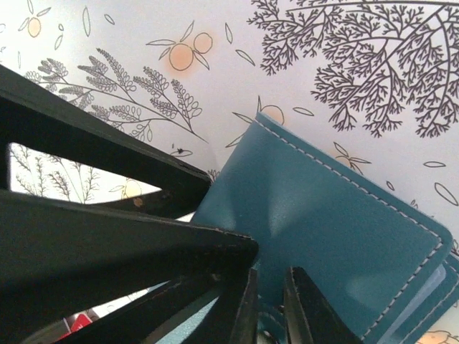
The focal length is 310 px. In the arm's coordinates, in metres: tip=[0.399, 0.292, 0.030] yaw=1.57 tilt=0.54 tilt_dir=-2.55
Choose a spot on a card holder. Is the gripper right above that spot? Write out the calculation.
Card holder: pixel (329, 225)
Where the gripper would land: (275, 284)
Gap right in the image ≈ 0.016 m
Gap up in the image ≈ 0.019 m
Image right, in the arm's axes = (cos(yaw), sin(yaw)) = (cos(1.57), sin(1.57)) = (0.001, 1.000)
Image up, in the arm's axes = (-sin(yaw), cos(yaw)) = (-1.000, 0.001)
Move = gap right × image right + gap up × image up = 0.016 × (0.001, 1.000) + 0.019 × (-1.000, 0.001) = (-0.019, 0.016) m
New position = tip + move = (0.399, 0.292) + (-0.019, 0.016) = (0.380, 0.308) m
Distance to move = √((-0.019)² + 0.016²) = 0.025 m
Lined up (within 0.02 m)? 0.025 ≥ 0.02, so no
